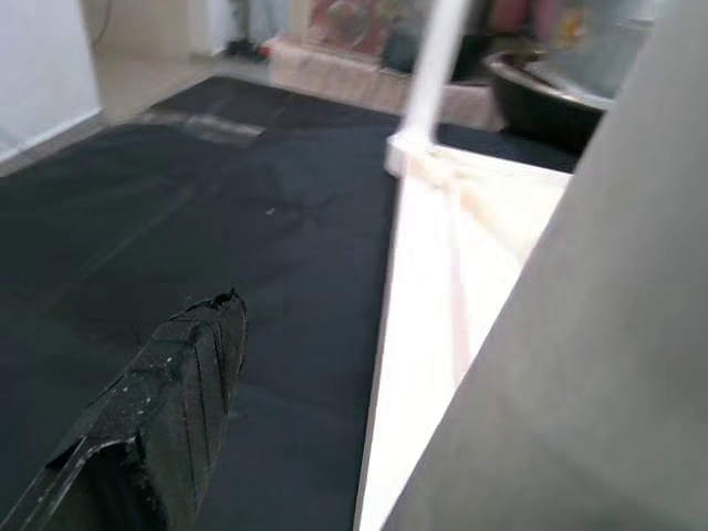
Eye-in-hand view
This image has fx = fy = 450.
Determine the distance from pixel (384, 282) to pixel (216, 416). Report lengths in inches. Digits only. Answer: 11.5
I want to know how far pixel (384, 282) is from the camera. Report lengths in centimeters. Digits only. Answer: 37.4
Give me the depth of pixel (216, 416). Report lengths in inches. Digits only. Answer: 3.4
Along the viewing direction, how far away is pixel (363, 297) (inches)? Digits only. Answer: 14.0
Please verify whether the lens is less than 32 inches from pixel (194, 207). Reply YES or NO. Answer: YES
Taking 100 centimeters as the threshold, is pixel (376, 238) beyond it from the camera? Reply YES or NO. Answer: NO
